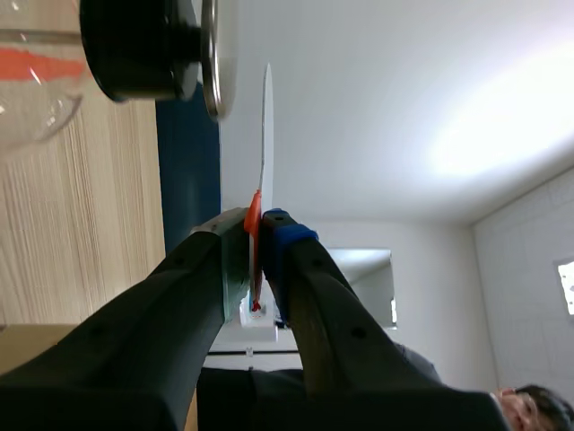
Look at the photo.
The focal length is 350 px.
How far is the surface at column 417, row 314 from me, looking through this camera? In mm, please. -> ~2456 mm
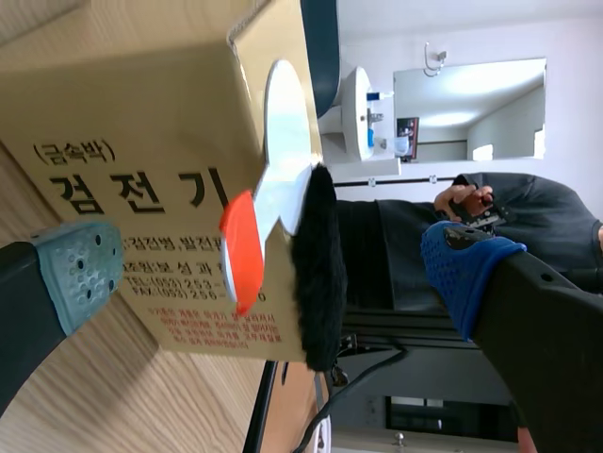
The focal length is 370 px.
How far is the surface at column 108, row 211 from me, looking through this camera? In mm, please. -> ~147 mm
